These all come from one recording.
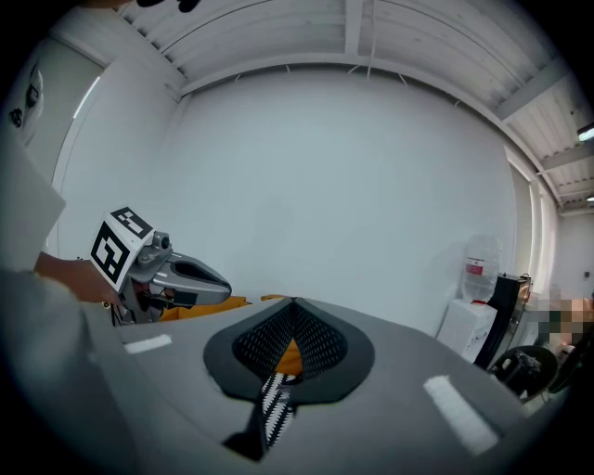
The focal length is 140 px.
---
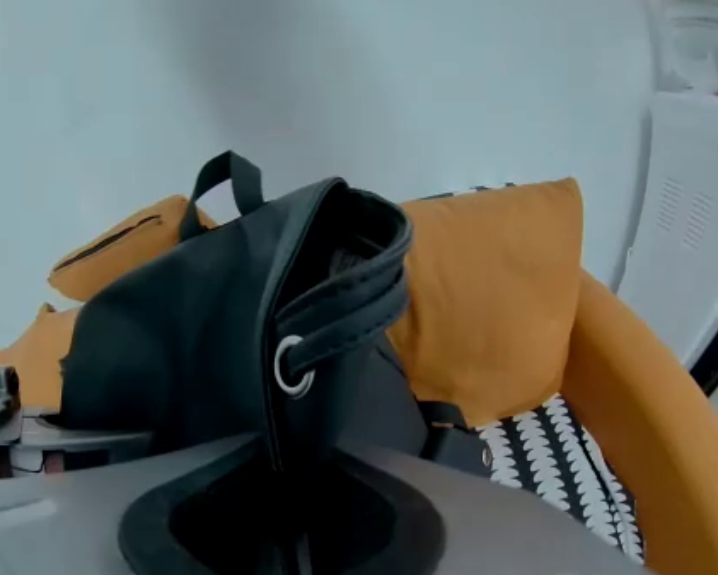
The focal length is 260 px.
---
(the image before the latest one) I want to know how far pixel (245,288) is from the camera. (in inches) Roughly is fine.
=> 36
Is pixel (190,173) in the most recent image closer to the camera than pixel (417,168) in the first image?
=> yes
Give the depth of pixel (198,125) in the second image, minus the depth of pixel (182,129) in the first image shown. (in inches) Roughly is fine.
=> -31
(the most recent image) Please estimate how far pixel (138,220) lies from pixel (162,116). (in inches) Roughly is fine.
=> 8
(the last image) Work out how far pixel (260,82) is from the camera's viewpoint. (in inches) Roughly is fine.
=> 13
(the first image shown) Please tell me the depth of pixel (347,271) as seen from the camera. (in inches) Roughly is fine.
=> 33
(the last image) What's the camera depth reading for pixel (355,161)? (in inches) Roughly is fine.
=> 16
